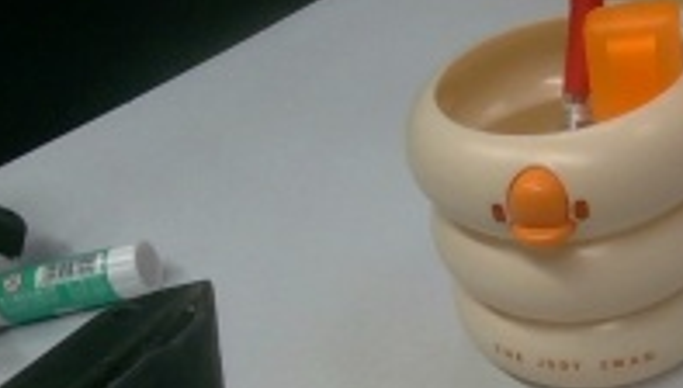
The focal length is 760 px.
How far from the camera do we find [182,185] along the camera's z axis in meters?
0.463

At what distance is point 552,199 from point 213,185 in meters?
0.289

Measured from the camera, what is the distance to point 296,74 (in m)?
0.549

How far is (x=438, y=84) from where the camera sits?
0.242 meters

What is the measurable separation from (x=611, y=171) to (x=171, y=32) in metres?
0.710

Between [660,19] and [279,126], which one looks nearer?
[660,19]

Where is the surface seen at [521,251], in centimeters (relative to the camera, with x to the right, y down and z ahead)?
(5.2, 1.6, 21.2)

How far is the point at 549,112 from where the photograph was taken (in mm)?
272

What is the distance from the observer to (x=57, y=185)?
1.686 ft

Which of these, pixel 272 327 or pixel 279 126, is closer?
pixel 272 327

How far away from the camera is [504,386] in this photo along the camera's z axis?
25.7 centimetres

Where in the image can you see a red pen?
[584,15]

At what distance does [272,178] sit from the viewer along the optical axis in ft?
1.429

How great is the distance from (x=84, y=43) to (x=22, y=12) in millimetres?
56

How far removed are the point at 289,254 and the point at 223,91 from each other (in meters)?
0.221

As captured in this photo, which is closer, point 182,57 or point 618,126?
point 618,126

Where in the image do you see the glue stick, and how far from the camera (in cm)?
(57, 282), 37.3 cm

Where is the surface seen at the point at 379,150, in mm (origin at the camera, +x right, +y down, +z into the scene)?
(23, -23, 425)

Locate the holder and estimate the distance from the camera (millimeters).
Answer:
(577, 237), 197 millimeters

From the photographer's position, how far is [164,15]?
0.832 m
